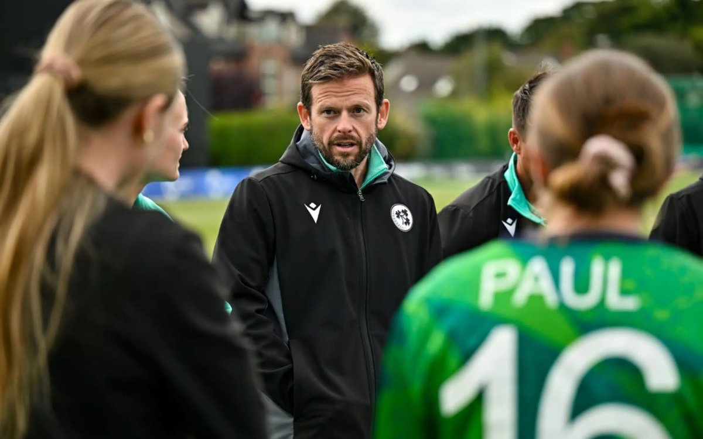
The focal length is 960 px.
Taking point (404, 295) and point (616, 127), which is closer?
point (616, 127)

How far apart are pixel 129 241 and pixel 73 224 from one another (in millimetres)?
123

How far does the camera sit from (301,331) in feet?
13.2

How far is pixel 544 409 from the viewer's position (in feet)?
6.14

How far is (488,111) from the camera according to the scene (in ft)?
164

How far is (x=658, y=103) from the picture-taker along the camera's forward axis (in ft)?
6.34

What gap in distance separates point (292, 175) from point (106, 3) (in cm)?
225

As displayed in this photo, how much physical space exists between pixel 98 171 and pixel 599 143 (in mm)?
1032

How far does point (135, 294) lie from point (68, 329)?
147 mm

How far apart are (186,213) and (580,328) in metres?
24.5

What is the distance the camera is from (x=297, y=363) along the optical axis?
3.96 m

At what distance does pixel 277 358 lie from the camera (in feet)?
12.9

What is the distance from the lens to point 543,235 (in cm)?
196

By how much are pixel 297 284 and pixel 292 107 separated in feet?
152

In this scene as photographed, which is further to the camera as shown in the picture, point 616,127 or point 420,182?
point 420,182

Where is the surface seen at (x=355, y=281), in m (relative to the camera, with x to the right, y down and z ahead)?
(0.02, 0.27, 4.07)

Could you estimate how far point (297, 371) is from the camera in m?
3.95

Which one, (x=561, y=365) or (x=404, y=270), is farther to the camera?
(x=404, y=270)

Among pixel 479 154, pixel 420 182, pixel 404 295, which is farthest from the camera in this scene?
pixel 479 154

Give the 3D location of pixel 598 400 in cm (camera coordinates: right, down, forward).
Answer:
(48, 35, 185)

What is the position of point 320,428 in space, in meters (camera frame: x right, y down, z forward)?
(-0.13, 0.86, 3.95)

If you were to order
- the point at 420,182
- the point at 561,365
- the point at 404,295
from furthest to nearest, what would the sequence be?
the point at 420,182
the point at 404,295
the point at 561,365

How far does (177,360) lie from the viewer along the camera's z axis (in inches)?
75.7
